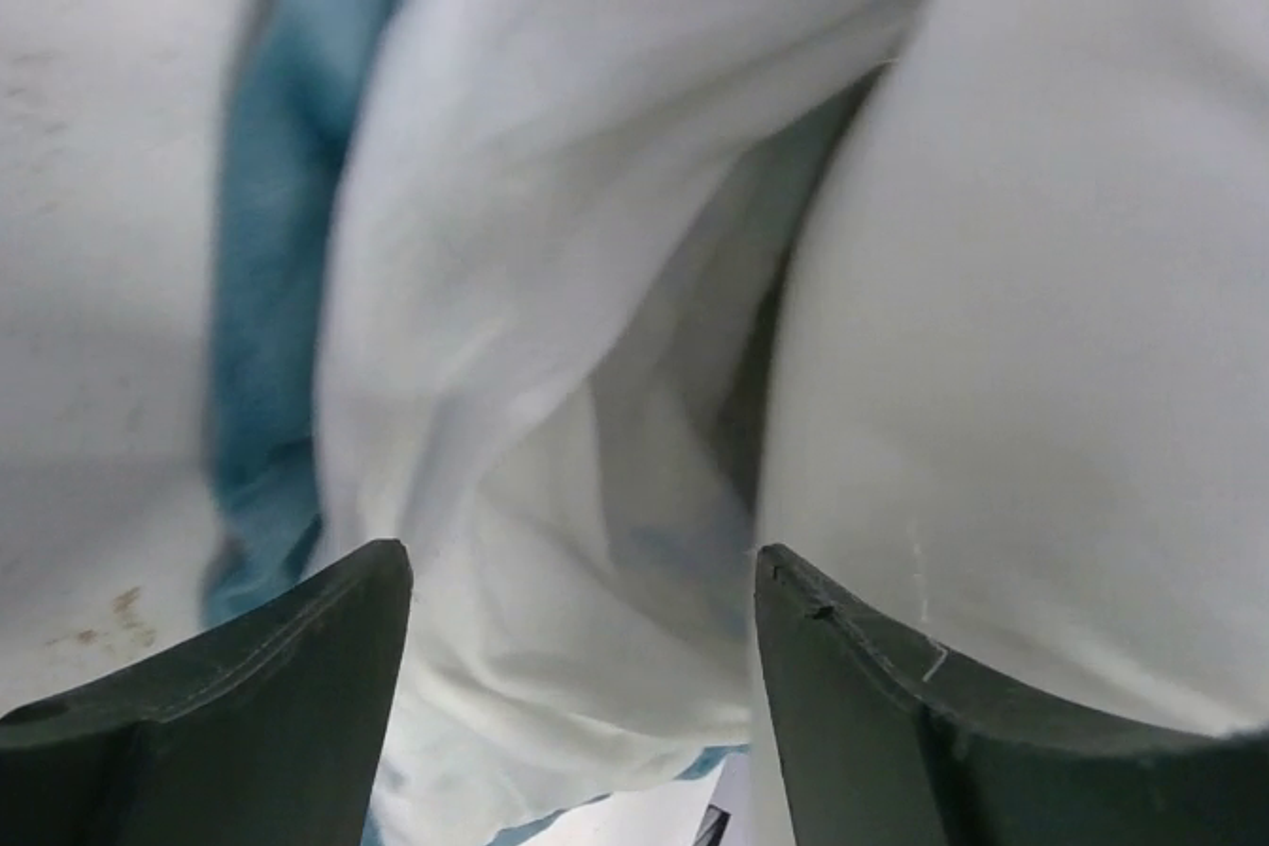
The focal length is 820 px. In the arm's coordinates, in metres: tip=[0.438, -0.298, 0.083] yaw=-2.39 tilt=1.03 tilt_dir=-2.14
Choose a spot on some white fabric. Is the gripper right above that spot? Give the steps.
White fabric: pixel (563, 121)
Spot straight below the gripper: (371, 460)
Error right in the picture ≈ 0.060 m
Error up in the picture ≈ 0.054 m
Picture right, in the arm's axes = (cos(yaw), sin(yaw)) = (cos(-2.39), sin(-2.39)) = (-0.731, -0.683)
Picture up, in the arm's axes = (-sin(yaw), cos(yaw)) = (0.683, -0.731)
Move = error right * picture right + error up * picture up = 0.060 * (-0.731, -0.683) + 0.054 * (0.683, -0.731) = (-0.007, -0.080) m
Goal = tip + move = (0.438, -0.298) + (-0.007, -0.080) = (0.431, -0.378) m
Distance to move = sqrt((-0.007)^2 + (-0.080)^2) = 0.080 m
Lined up (within 0.02 m)? 0.080 >= 0.02, so no
